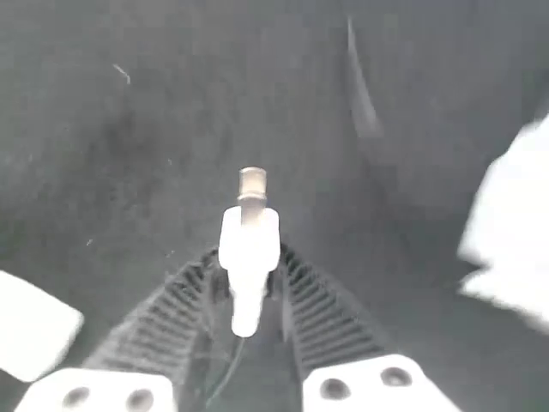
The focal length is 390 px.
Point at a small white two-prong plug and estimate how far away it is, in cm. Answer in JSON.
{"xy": [250, 241], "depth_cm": 11.1}
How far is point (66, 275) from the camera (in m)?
0.18
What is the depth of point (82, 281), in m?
0.18
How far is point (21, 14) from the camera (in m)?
0.18
